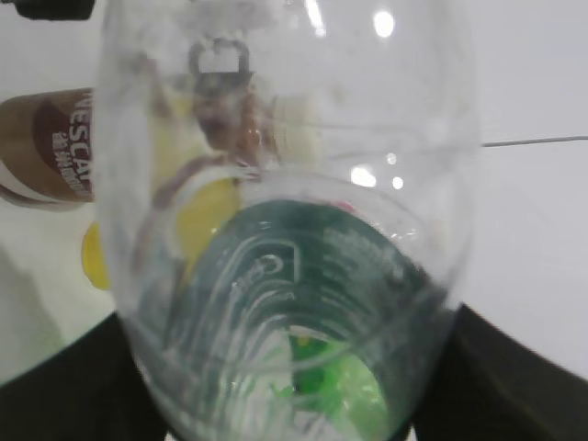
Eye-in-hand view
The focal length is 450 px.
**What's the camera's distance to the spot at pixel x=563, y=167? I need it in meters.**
0.409 m

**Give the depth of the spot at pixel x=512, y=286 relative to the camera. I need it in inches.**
16.9 in

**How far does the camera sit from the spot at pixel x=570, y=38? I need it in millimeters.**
391 mm

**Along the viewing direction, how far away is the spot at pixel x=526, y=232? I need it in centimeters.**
42.6 cm

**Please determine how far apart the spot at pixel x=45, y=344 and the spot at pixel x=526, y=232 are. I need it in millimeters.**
398 mm

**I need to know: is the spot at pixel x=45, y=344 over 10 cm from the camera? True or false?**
true

